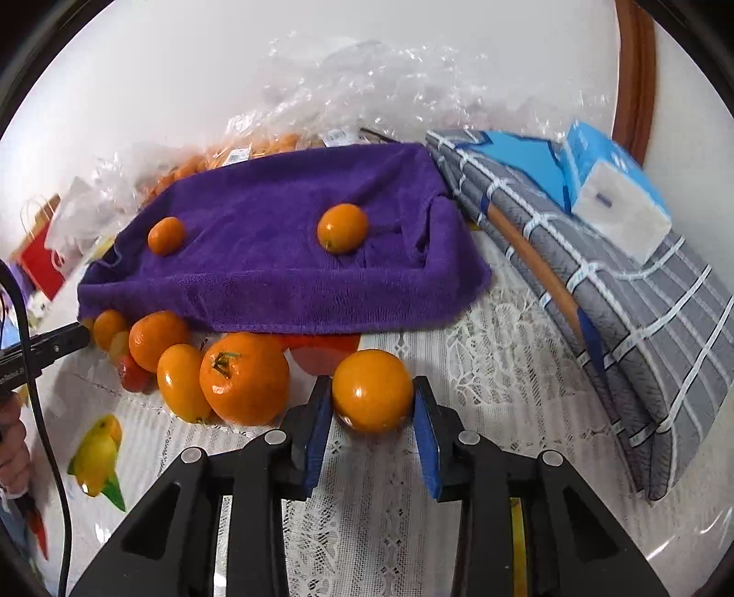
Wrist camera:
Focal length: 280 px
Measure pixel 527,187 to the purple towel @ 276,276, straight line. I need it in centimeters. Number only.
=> 18.2
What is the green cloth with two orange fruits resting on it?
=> The cloth is purple, not green.
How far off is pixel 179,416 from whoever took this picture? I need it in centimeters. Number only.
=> 11.3
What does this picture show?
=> A black gripper with blue pads is around an orange fruit on a patterned tablecloth, with more fruit, a purple towel, a folded gray cloth and plastic bags nearby.
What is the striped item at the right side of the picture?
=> It is a folded gray cloth with white stripes.
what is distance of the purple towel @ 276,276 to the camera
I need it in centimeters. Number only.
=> 13.1
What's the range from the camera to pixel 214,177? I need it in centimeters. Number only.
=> 28.0
